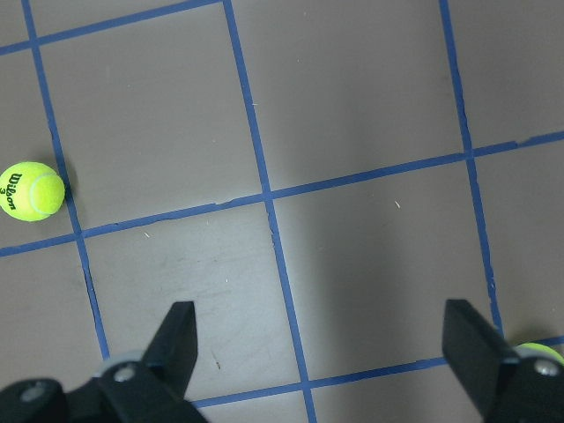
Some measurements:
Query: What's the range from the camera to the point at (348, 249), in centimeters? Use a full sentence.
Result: The range from the camera to the point at (348, 249) is 48.6 centimeters.
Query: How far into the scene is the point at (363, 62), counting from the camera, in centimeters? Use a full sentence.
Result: The point at (363, 62) appears at a camera distance of 46.8 centimeters.
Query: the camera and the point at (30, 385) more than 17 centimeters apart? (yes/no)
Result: no
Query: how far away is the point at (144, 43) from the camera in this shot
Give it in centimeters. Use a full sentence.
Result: The camera sees the point at (144, 43) at a depth of 47.7 centimeters.
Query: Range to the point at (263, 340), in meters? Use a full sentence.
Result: The point at (263, 340) is at a depth of 0.499 meters.
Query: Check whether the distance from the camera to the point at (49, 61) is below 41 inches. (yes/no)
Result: yes
